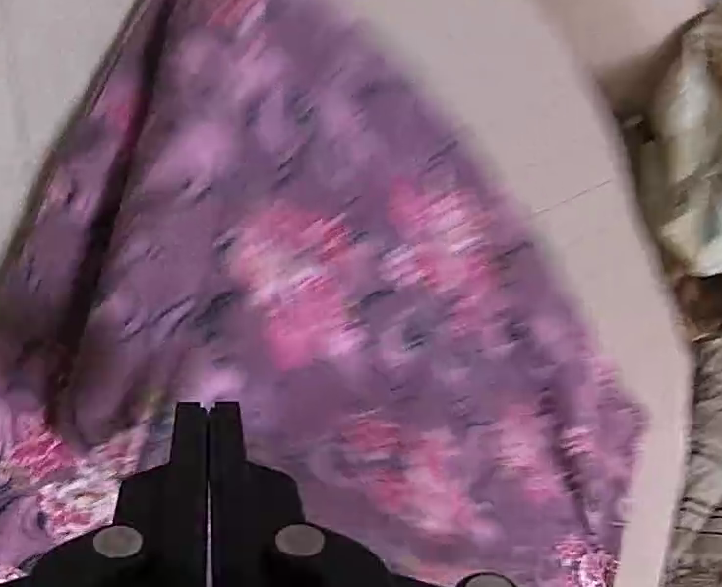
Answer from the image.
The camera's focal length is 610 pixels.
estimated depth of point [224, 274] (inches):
6.9
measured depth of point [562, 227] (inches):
18.4
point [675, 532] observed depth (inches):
26.4
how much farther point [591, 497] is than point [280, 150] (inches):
6.1
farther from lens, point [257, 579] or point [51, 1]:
point [51, 1]
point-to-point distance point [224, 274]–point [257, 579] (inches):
4.5
